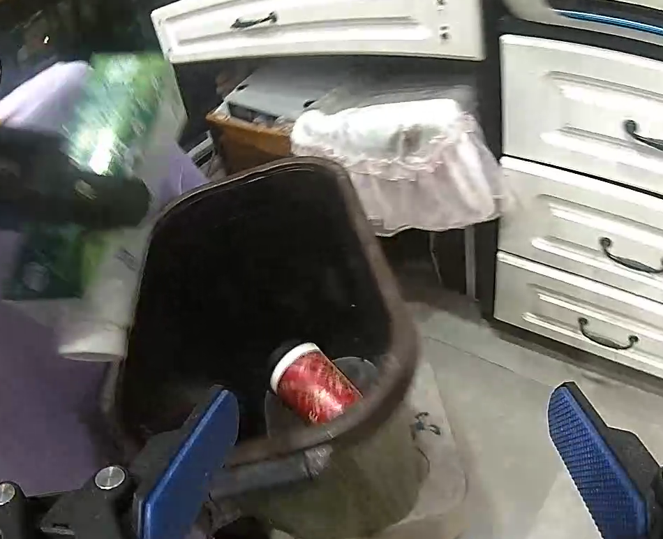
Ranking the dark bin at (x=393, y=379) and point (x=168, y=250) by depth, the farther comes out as point (x=168, y=250).
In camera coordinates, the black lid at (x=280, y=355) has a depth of 53.3 cm.
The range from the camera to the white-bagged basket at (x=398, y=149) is 60.3 cm.
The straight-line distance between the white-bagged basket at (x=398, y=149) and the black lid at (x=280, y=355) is 33.3 cm.
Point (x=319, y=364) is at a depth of 51.0 cm.
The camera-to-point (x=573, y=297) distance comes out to 60.5 cm.
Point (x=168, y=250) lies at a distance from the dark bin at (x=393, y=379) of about 28.7 cm.
